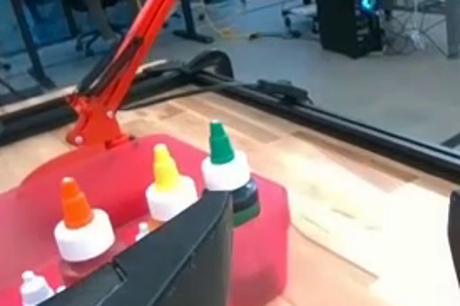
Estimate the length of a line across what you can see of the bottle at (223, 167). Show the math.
Physical size ≈ 5.6 cm
Opposite edges: (210, 133), (245, 221)
Size in pixels = √((245 - 210)² + (221 - 133)²) = 95 px
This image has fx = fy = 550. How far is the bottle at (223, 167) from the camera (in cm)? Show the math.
Depth = focal length × physical size / size in pixels = 550 × 5.6 / 95 = 32.4 cm
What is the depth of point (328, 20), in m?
3.66
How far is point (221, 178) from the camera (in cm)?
31.8
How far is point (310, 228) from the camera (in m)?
0.42
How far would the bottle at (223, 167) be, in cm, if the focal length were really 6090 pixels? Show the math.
Depth = focal length × physical size / size in pixels = 6090 × 5.6 / 95 = 359.0 cm
